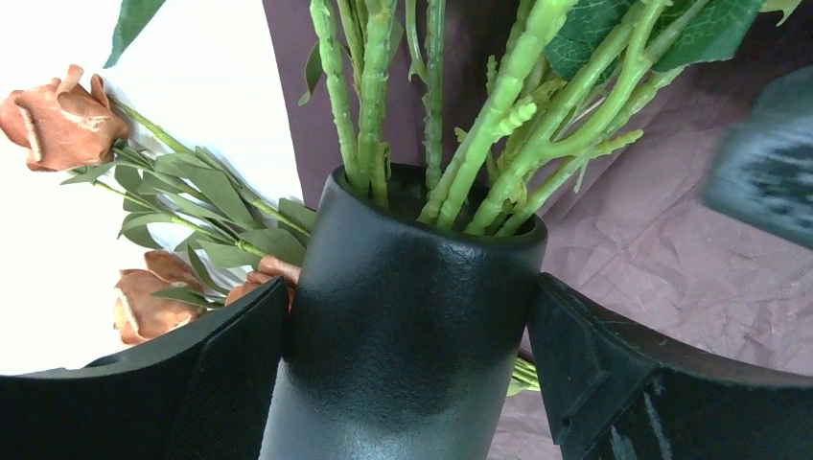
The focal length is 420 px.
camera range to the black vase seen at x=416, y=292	10cm
